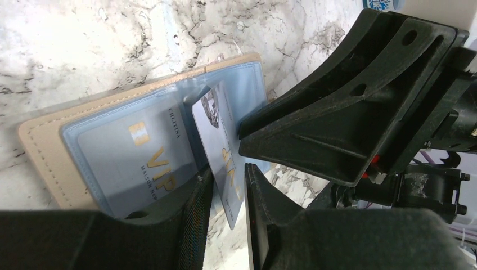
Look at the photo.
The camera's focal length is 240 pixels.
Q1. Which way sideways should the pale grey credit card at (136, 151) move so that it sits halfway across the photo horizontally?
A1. Right.

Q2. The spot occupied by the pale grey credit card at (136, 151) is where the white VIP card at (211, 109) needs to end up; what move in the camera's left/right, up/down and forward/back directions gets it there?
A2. 1.4 inches to the left, 0.9 inches down and 0.6 inches back.

